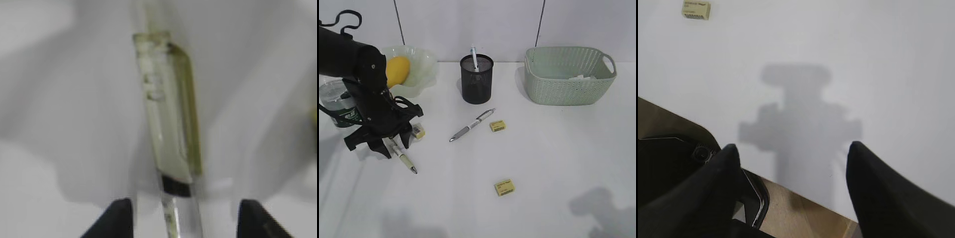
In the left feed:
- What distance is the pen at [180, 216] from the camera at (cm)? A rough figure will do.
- 12cm
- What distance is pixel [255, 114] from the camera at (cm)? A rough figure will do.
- 12cm
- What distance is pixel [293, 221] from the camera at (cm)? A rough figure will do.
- 13cm
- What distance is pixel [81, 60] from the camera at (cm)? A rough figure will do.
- 11cm
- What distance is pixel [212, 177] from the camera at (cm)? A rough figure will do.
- 12cm
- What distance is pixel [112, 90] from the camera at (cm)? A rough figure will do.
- 11cm
